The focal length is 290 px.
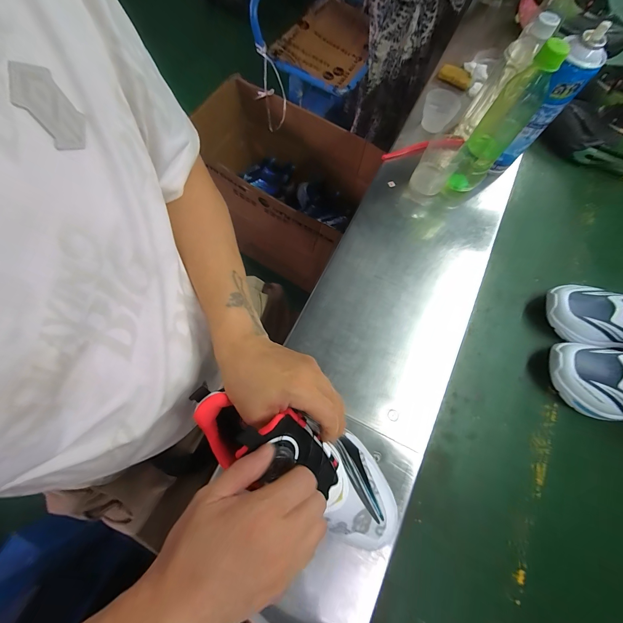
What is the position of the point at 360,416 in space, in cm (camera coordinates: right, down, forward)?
(6.8, 14.3, 39.1)

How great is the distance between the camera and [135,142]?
0.732 ft

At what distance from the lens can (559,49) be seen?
1.079ft

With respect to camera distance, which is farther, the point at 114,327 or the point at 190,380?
the point at 190,380

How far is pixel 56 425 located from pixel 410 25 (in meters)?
1.150

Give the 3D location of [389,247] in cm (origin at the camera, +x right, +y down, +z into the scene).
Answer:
(13.3, -10.9, 48.6)

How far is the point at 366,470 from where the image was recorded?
32.5cm

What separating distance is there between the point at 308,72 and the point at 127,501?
109.1 cm

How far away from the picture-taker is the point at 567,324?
0.445 m

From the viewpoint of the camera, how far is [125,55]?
0.670 feet

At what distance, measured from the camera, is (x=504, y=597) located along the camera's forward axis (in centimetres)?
36.4

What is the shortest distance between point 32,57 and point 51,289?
0.125m

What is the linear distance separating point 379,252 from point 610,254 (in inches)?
18.10

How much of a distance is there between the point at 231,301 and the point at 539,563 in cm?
51.7

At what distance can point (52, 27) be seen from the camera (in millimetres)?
158

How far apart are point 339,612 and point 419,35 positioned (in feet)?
4.071

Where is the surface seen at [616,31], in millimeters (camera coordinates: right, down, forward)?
(636, -584, 596)

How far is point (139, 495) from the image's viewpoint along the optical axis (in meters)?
0.364

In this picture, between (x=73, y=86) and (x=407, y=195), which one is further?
(x=407, y=195)

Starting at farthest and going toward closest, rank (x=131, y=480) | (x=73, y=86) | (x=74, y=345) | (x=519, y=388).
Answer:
(x=519, y=388) > (x=131, y=480) > (x=74, y=345) > (x=73, y=86)

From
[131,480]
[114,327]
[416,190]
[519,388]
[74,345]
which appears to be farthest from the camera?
[416,190]

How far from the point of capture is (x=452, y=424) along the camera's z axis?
422 millimetres

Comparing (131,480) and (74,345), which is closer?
(74,345)
